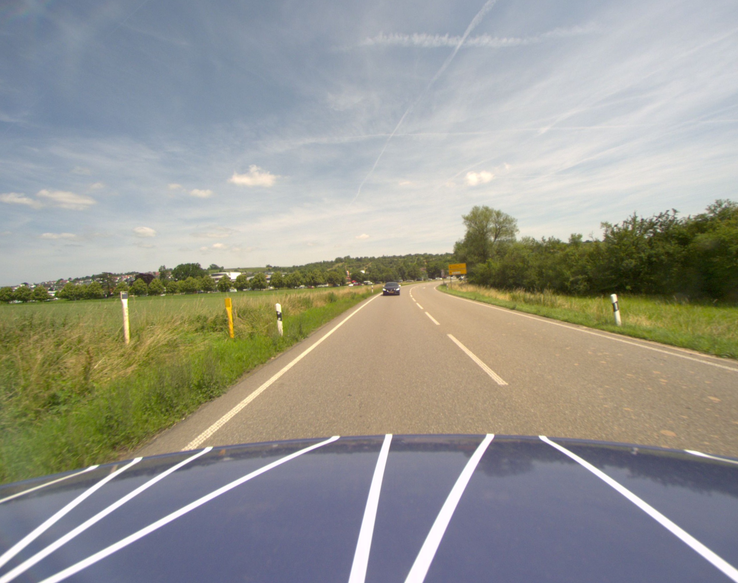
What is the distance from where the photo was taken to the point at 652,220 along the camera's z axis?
2271cm

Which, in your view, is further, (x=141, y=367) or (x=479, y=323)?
(x=479, y=323)

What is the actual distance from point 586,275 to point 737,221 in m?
11.9

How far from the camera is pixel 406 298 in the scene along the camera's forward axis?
1056 inches

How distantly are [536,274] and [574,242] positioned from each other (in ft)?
18.5

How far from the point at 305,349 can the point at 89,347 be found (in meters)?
4.34

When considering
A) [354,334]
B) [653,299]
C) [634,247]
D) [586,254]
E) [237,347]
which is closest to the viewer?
[237,347]

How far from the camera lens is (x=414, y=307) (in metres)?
17.9

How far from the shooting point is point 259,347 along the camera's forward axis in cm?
742

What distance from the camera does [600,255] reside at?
2621 cm

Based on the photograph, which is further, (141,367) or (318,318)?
(318,318)

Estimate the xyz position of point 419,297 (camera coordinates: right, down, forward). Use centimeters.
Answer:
(453, 57, 2642)

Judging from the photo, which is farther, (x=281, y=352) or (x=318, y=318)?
(x=318, y=318)

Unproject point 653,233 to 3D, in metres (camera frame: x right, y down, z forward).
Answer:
(23.44, -4.77, 22.99)

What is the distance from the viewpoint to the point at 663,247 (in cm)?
2098

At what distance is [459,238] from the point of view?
64284mm

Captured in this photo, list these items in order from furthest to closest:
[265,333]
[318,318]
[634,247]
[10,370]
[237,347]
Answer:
[634,247] > [318,318] > [265,333] > [237,347] > [10,370]

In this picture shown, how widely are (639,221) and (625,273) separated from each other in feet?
15.4

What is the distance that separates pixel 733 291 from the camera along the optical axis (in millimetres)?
16904

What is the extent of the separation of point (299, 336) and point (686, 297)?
83.9ft

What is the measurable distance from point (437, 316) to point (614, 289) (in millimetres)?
19842

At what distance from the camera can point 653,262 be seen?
857 inches

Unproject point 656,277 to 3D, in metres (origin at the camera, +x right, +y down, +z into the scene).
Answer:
(21.35, -1.02, 20.82)
